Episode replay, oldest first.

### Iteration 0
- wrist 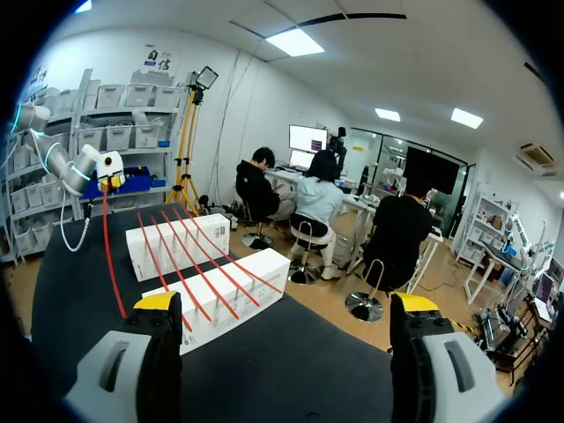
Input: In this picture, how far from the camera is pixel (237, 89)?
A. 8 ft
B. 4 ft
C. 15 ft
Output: A
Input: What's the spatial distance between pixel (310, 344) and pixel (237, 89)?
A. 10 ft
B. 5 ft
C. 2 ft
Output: A
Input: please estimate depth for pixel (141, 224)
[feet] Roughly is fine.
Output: 1 ft.

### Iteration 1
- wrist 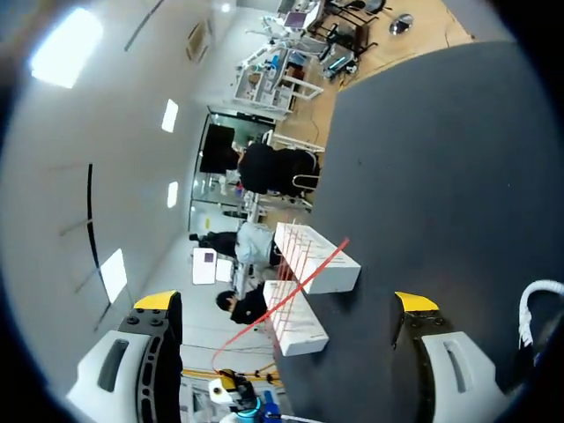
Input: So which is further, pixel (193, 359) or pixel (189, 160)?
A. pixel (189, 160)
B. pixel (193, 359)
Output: A
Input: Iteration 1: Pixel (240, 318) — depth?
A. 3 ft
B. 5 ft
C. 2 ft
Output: B
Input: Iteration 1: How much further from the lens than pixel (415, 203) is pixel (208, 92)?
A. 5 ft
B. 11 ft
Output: B
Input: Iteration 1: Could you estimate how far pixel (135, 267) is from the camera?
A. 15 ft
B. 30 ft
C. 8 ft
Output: C
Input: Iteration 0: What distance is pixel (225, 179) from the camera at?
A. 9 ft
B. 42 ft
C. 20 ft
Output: A
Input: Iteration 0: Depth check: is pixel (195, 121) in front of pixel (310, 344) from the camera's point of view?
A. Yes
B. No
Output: B
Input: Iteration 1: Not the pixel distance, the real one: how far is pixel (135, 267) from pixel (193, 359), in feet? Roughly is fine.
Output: 6 ft.
